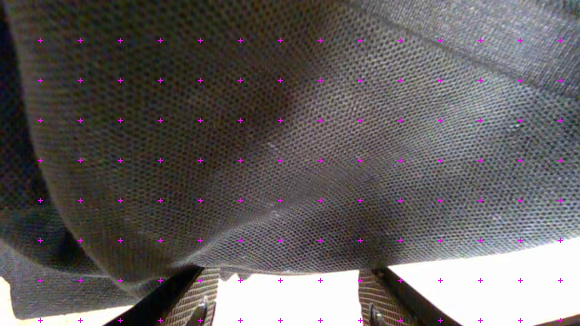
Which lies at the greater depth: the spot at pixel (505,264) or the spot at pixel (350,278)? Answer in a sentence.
The spot at pixel (505,264) is the farther one.
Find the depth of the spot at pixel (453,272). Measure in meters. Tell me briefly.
0.200 m or so.
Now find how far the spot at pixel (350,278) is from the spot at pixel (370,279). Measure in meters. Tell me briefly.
Close to 0.101 m.
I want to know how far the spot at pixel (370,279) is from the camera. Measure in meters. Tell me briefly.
Roughly 0.084 m.
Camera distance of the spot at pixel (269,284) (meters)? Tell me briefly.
0.164 m from the camera.
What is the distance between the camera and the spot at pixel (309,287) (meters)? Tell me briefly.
0.175 m or so.
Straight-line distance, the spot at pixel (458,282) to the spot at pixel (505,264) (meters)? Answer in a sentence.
It's about 0.036 m.
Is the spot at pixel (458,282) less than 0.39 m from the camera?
Yes
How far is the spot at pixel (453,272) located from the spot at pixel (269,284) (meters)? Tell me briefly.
Just about 0.128 m.
